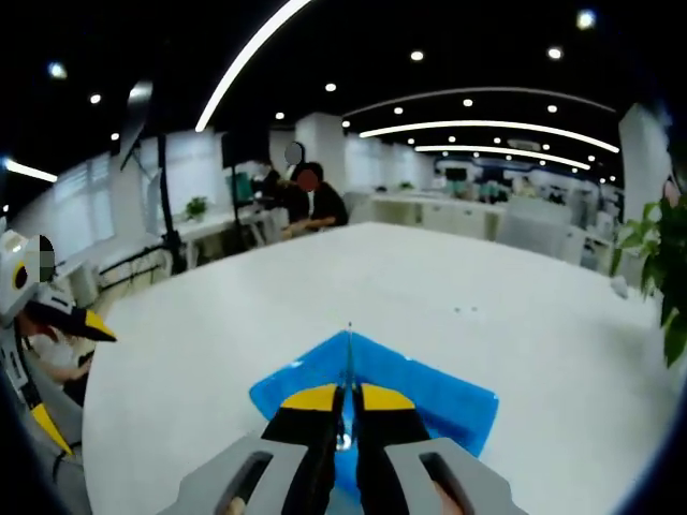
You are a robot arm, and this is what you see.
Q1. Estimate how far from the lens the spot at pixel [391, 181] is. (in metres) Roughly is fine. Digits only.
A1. 4.9

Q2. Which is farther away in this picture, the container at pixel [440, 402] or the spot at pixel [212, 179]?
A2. spot at pixel [212, 179]

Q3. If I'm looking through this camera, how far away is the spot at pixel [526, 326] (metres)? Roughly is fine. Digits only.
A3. 0.3

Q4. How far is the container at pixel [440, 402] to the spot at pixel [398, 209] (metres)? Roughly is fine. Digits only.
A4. 2.8

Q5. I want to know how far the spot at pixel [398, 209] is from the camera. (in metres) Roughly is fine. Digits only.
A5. 2.8

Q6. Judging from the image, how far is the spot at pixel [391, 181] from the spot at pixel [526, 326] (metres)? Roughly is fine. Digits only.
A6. 5.1

